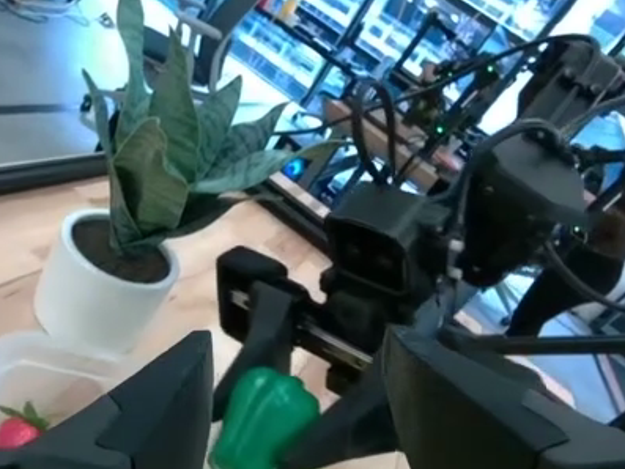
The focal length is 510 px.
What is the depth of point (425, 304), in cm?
26.3
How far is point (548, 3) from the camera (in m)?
3.62
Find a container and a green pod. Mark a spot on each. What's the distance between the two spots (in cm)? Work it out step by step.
Container: pixel (35, 372), depth ≈ 28.7 cm
Green pod: pixel (273, 408), depth ≈ 21.9 cm
Offset in the image plane ≈ 13.1 cm
Depth offset = 28.7 - 21.9 = 6.8 cm
Total distance = sqrt(offset in the image plane^2 + depth offset^2) = sqrt(13.1^2 + 6.8^2) = 14.8 cm
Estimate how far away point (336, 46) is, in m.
3.92
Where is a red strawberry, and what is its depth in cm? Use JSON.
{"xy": [25, 424], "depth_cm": 28.2}
